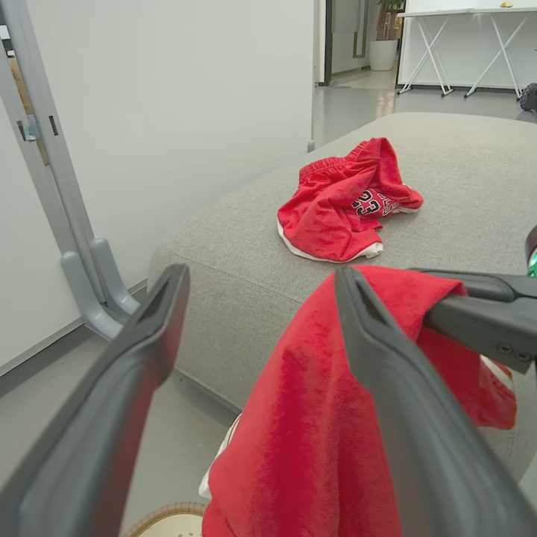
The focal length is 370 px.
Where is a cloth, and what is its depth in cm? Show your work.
Location: (351, 189)
Edges: (285, 243), (400, 175)
Size in pixels = sqrt((400 - 285)**2 + (243 - 175)**2) = 134 px
Real size ~ 18.4 cm
Depth = focal length * real size / size in pixels = 370 * 18.4 / 134 = 50.8 cm
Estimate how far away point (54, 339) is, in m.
0.78
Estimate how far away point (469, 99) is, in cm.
311.2
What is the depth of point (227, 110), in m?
1.00
